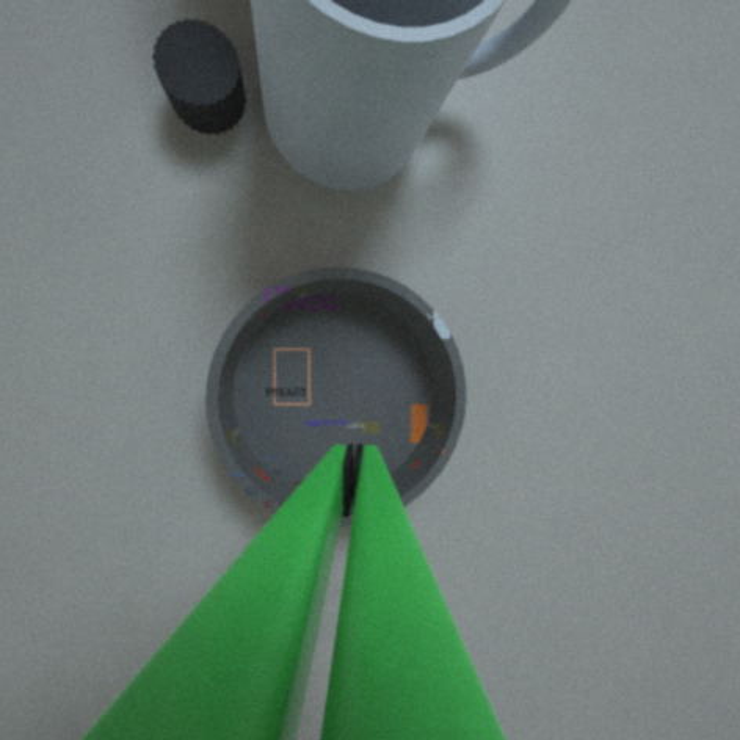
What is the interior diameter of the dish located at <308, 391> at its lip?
0.092 m
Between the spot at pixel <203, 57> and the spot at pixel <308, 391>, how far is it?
0.129 m
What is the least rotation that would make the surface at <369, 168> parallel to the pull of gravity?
0°
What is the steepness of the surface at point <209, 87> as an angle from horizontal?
0°
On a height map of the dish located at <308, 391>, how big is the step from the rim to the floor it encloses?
0.023 m
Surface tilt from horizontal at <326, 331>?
0°
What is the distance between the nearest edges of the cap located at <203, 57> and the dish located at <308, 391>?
0.067 m
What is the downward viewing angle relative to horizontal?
80°
